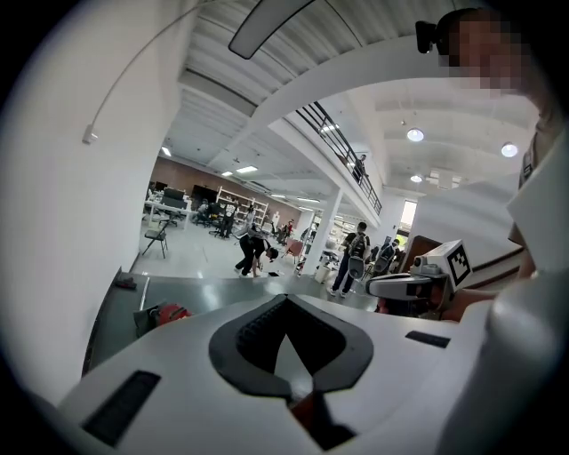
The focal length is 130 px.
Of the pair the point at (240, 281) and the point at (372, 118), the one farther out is the point at (372, 118).
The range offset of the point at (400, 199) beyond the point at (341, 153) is 283 centimetres.
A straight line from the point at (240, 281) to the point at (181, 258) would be 161 centimetres long.
